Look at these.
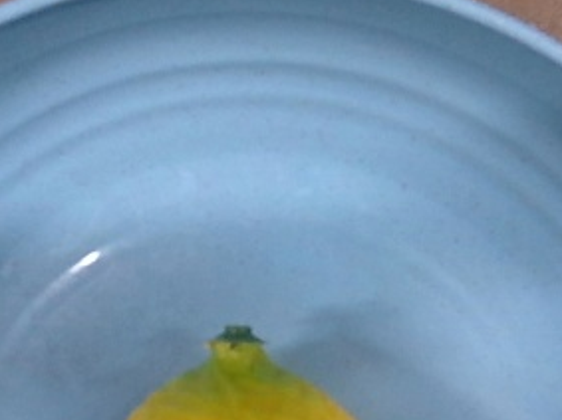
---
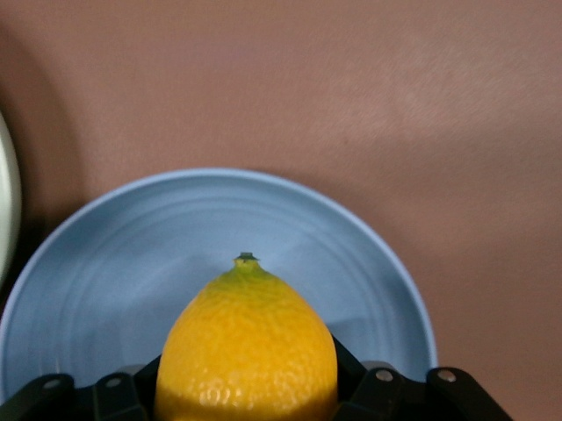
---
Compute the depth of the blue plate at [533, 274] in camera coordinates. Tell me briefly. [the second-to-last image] Roughly 133 mm from the viewpoint.
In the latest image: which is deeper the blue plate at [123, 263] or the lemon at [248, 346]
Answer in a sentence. That's the blue plate.
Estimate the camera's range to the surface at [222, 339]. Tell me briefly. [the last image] Depth: 95 mm.
